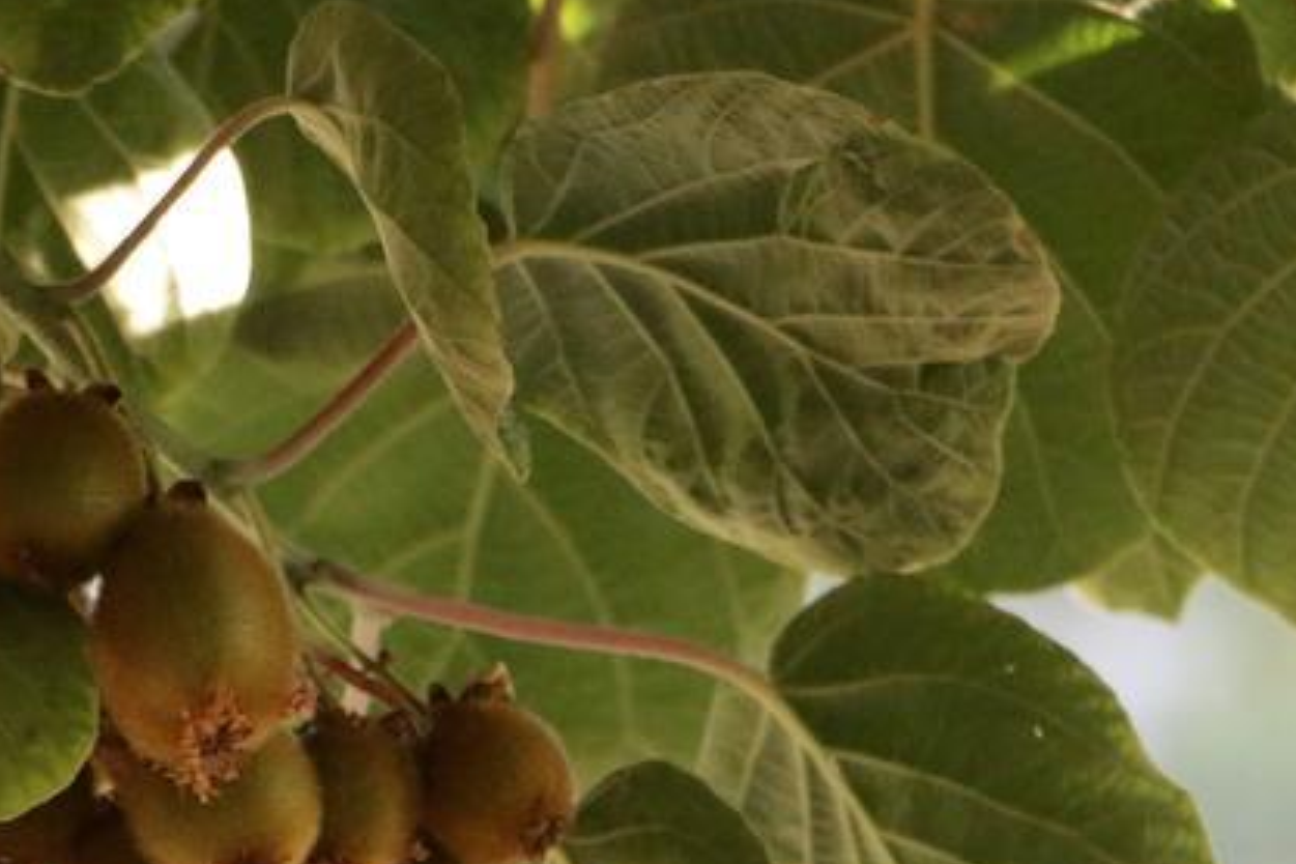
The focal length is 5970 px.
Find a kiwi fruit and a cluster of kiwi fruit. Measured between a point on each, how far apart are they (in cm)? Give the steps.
Kiwi fruit: pixel (191, 641), depth ≈ 104.4 cm
Cluster of kiwi fruit: pixel (178, 728), depth ≈ 104.9 cm
Difference across the image ≈ 1.5 cm
Depth difference = 104.9 - 104.4 = 0.5 cm
Straight-line distance = √(difference across the image² + depth difference²) = √(1.5² + 0.5²) = 1.6 cm
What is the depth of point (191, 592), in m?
1.044
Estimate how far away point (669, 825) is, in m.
1.202
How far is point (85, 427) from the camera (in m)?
1.061
